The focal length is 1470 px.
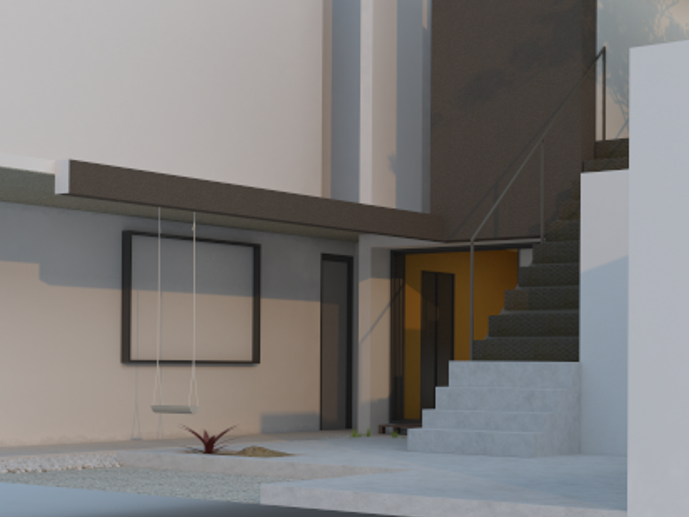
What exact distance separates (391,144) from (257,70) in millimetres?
1713

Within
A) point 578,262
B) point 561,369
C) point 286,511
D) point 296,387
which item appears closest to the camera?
point 561,369

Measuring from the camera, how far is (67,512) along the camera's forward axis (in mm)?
14063

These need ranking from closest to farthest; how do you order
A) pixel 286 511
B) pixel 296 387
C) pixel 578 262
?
pixel 578 262 → pixel 286 511 → pixel 296 387

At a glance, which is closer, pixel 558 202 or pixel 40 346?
pixel 40 346

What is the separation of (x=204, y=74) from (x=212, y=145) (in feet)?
2.42

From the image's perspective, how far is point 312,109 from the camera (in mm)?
16756

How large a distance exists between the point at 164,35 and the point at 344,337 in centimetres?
428

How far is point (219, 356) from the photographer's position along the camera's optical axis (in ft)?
50.2

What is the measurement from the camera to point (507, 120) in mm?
14832

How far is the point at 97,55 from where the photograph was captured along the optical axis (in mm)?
14146

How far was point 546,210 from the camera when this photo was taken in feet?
47.6

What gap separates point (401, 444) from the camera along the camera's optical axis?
42.1ft

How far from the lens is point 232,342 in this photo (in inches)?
610

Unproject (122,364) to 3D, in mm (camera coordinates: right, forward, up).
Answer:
(-2151, 14224, -1028)

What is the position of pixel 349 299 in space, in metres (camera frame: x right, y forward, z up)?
(0.06, 17.21, -0.48)

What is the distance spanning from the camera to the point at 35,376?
1335 cm

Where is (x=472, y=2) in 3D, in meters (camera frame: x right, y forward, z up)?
(1.31, 15.18, 2.60)

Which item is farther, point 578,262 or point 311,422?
point 311,422

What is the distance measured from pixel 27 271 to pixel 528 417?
4845 millimetres

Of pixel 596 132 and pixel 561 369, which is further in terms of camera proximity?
pixel 596 132

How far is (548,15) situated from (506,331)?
362 cm

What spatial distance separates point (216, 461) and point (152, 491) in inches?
64.6
